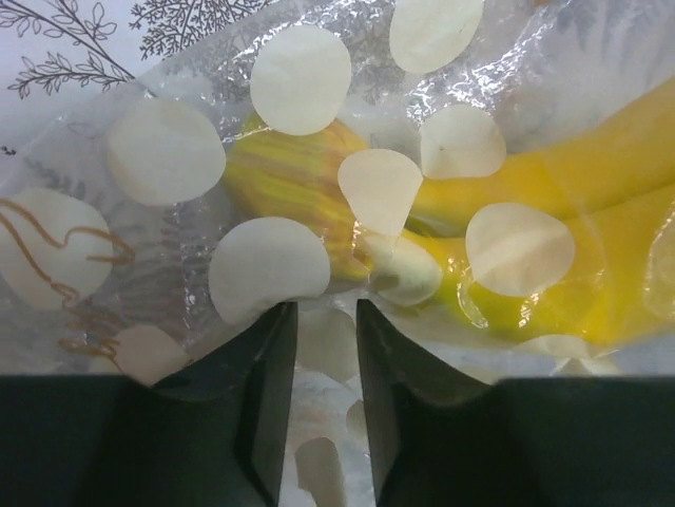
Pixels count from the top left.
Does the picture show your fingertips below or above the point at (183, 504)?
above
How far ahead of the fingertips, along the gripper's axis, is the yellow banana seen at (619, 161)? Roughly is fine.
roughly 3cm
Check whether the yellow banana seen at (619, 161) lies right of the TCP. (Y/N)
Y
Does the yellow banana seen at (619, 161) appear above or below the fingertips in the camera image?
above
